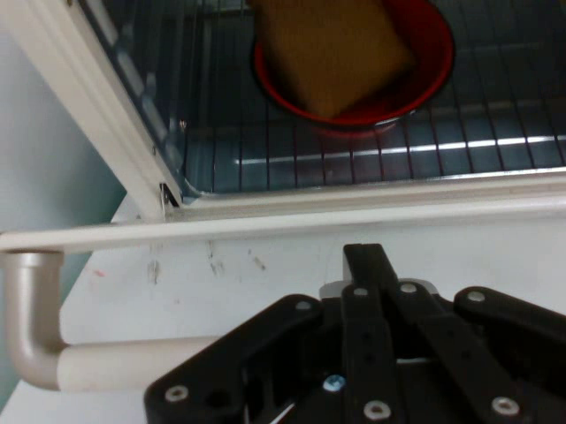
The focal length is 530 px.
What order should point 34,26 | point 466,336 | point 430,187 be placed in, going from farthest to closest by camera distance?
point 430,187 → point 34,26 → point 466,336

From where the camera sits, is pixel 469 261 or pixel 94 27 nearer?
pixel 94 27

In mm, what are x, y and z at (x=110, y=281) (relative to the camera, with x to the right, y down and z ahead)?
(-150, 61, 466)

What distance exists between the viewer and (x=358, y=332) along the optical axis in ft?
0.402

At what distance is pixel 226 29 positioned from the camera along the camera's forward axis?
0.570 meters

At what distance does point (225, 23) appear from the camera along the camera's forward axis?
57.4 cm

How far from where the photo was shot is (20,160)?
0.564 m

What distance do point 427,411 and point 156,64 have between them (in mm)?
347

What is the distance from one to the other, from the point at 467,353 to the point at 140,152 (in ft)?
0.963

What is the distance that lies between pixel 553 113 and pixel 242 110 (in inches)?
10.75

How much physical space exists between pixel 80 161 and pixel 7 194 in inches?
4.57

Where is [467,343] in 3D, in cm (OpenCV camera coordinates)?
(3.9, 2.8, 11.5)

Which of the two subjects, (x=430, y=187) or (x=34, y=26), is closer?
(x=34, y=26)

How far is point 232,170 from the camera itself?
0.471m

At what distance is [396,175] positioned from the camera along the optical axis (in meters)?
0.463

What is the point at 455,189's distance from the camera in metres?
0.406

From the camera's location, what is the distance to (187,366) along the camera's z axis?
0.118 meters

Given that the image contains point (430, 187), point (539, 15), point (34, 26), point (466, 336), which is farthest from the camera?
point (539, 15)

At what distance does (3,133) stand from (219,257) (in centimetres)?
26.1

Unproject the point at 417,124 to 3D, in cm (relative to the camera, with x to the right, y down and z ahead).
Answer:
(11.9, -7.8, 47.7)

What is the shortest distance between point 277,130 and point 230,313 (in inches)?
6.70

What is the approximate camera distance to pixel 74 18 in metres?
0.269

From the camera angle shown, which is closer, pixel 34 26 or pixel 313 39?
pixel 34 26
